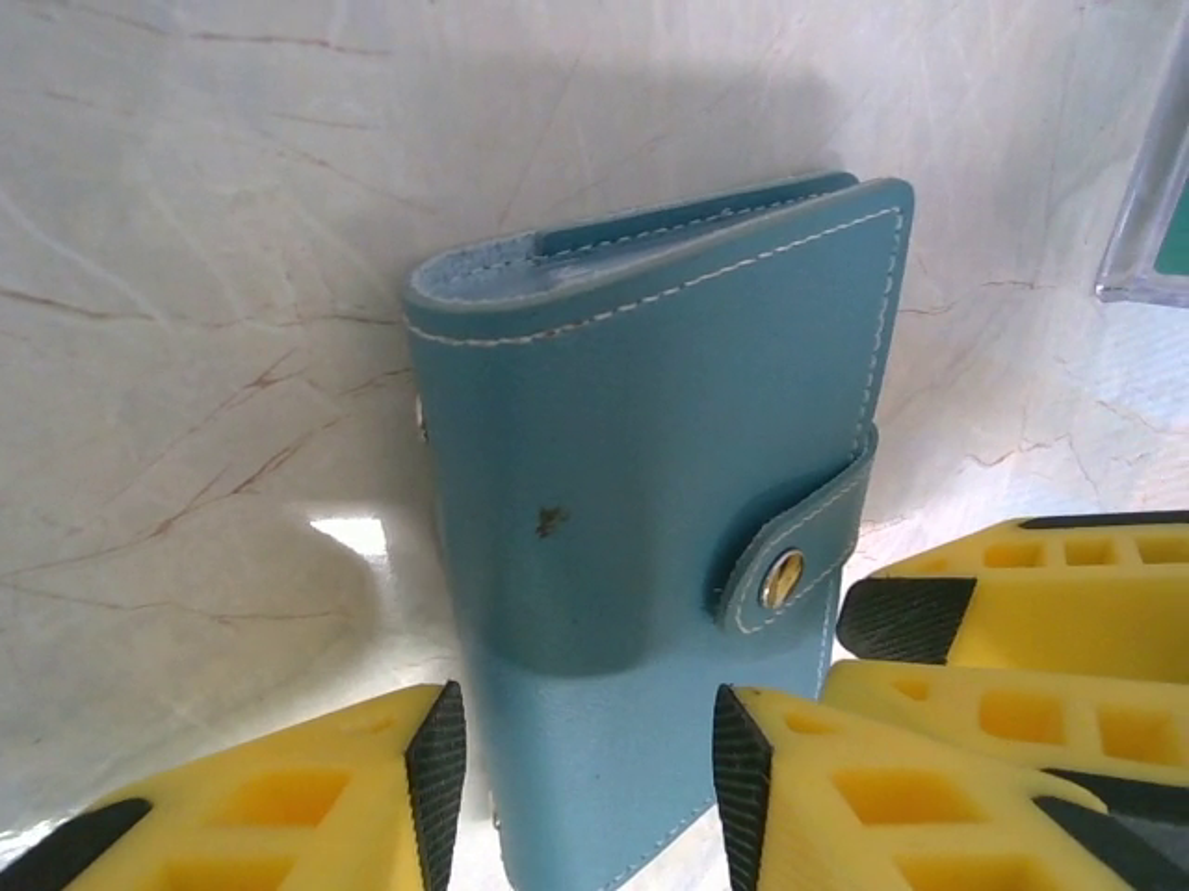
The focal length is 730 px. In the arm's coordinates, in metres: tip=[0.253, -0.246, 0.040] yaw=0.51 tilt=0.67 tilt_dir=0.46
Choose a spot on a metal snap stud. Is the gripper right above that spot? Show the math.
Metal snap stud: at (786, 570)
Where the gripper would land: (579, 712)
Gap right in the picture ≈ 0.037 m
Gap up in the picture ≈ 0.008 m
Picture right, in the arm's axes = (cos(yaw), sin(yaw)) = (cos(0.51), sin(0.51)) = (0.873, 0.488)
Picture up, in the arm's axes = (-sin(yaw), cos(yaw)) = (-0.488, 0.873)
Move = gap right × picture right + gap up × picture up = 0.037 × (0.873, 0.488) + 0.008 × (-0.488, 0.873) = (0.028, 0.025) m
New position = tip + move = (0.253, -0.246) + (0.028, 0.025) = (0.281, -0.221) m
Distance to move = √(0.028² + 0.025²) = 0.038 m
Lined up (within 0.02 m)? 0.038 ≥ 0.02, so no
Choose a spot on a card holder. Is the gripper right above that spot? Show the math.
Card holder: at (651, 381)
Where the gripper would land: (579, 712)
Gap right in the picture ≈ 0.009 m
Gap up in the picture ≈ 0.044 m
Picture right, in the arm's axes = (cos(yaw), sin(yaw)) = (cos(0.51), sin(0.51)) = (0.873, 0.488)
Picture up, in the arm's axes = (-sin(yaw), cos(yaw)) = (-0.488, 0.873)
Move = gap right × picture right + gap up × picture up = 0.009 × (0.873, 0.488) + 0.044 × (-0.488, 0.873) = (-0.014, 0.043) m
New position = tip + move = (0.253, -0.246) + (-0.014, 0.043) = (0.239, -0.203) m
Distance to move = √((-0.014)² + 0.043²) = 0.045 m
Lined up (within 0.02 m)? 0.045 ≥ 0.02, so no
